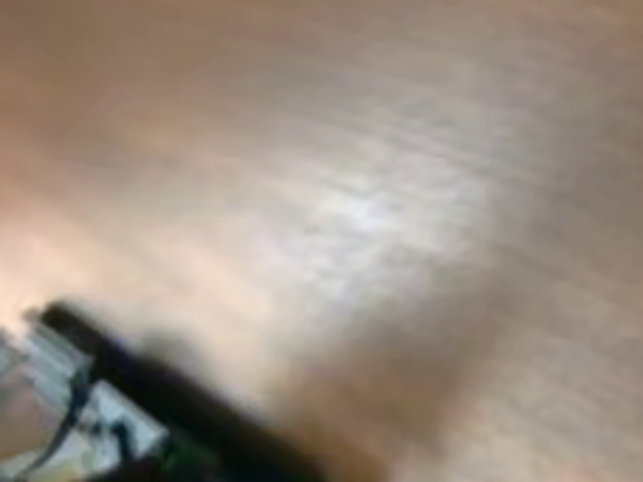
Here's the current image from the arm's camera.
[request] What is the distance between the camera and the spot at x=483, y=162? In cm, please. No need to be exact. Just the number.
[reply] 31
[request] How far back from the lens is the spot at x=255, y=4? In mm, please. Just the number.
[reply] 388
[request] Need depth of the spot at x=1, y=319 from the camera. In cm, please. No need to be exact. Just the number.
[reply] 73
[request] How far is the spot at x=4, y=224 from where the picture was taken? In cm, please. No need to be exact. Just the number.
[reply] 67
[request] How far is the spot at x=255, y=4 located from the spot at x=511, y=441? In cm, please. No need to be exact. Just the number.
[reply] 20
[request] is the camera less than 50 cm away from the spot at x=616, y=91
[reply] Yes.
